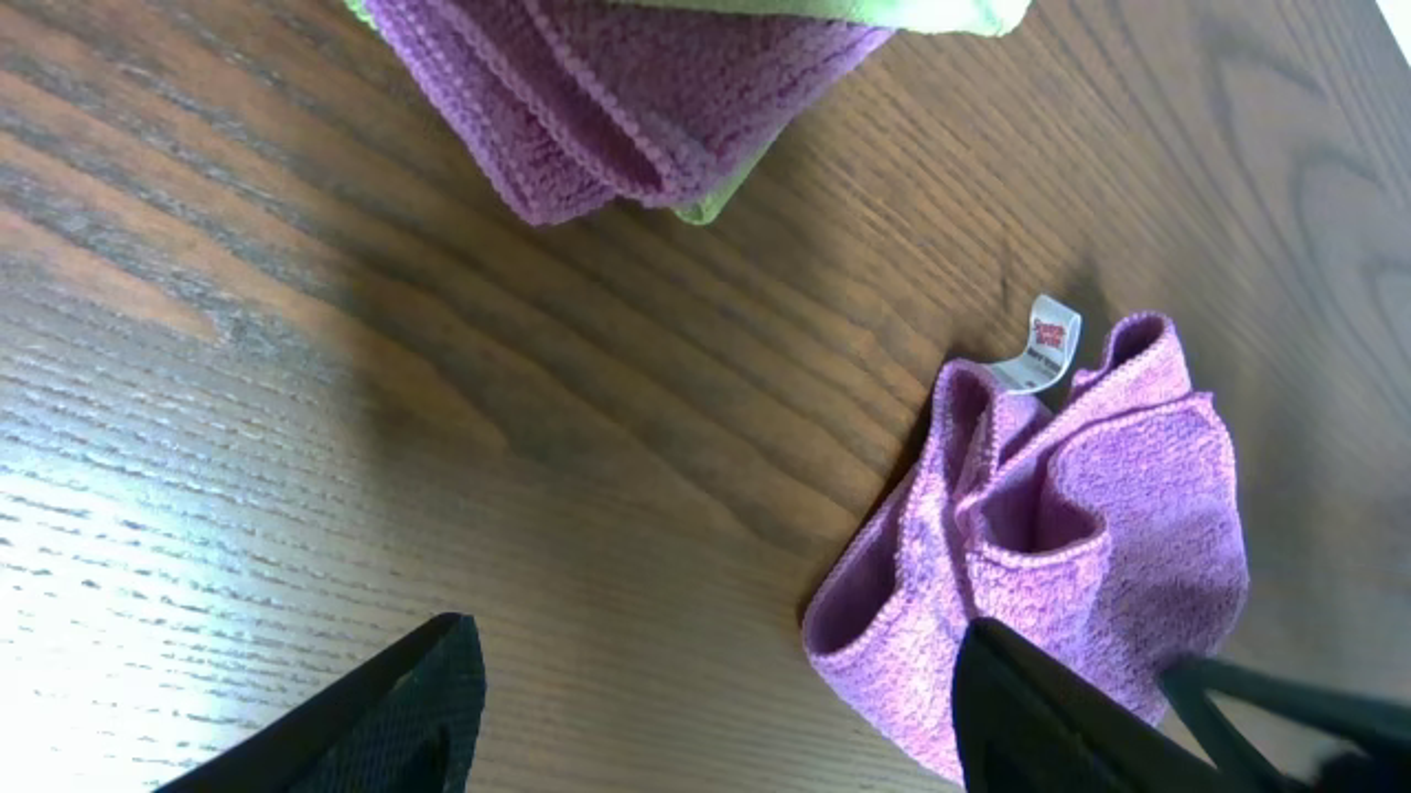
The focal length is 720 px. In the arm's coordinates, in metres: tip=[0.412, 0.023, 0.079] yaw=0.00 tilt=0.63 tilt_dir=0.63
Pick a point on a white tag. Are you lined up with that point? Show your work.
White tag: at (1026, 373)
Going straight down, the gripper lands at: (517, 502)
Gap right in the image: about 0.152 m
Gap up in the image: about 0.030 m
Image right, in the arm's axes = (cos(yaw), sin(yaw)) = (cos(0.00), sin(0.00)) = (1.000, 0.000)
Image up, in the arm's axes = (-sin(yaw), cos(yaw)) = (0.000, 1.000)
Move = gap right * image right + gap up * image up = 0.152 * (1.000, 0.000) + 0.030 * (0.000, 1.000) = (0.152, 0.030) m
New position = tip + move = (0.412, 0.023) + (0.152, 0.030) = (0.564, 0.053) m
Distance to move = sqrt(0.152^2 + 0.030^2) = 0.155 m
Lined up (within 0.02 m)? 0.155 >= 0.02, so no
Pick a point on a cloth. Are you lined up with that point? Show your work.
Cloth: at (1054, 525)
Going straight down, the gripper lands at: (517, 502)
Gap right in the image: about 0.156 m
Gap up in the image: about -0.017 m
Image right, in the arm's axes = (cos(yaw), sin(yaw)) = (cos(0.00), sin(0.00)) = (1.000, 0.000)
Image up, in the arm's axes = (-sin(yaw), cos(yaw)) = (0.000, 1.000)
Move = gap right * image right + gap up * image up = 0.156 * (1.000, 0.000) + (-0.017) * (0.000, 1.000) = (0.156, -0.017) m
New position = tip + move = (0.412, 0.023) + (0.156, -0.017) = (0.568, 0.006) m
Distance to move = sqrt(0.156^2 + (-0.017)^2) = 0.157 m
Lined up (within 0.02 m)? 0.157 >= 0.02, so no
